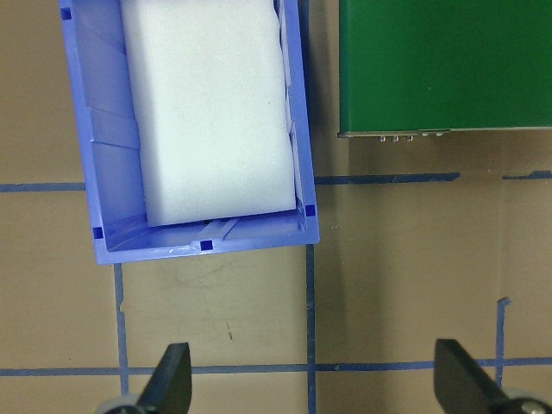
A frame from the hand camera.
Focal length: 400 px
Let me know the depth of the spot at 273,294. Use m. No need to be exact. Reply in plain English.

About 0.50 metres from the camera.

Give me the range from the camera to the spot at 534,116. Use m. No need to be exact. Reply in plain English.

I'd estimate 0.41 metres.

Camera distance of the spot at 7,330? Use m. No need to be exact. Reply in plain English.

0.52 metres from the camera.

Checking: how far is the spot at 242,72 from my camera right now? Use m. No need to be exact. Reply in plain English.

0.44 metres from the camera.

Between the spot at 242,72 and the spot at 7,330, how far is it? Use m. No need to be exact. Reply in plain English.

My estimate is 0.45 metres.

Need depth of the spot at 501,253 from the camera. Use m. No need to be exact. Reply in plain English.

The depth is 0.49 metres.

